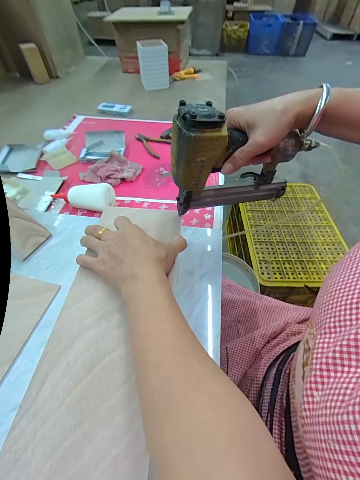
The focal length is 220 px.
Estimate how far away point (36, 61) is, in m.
0.970
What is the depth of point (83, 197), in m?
0.495
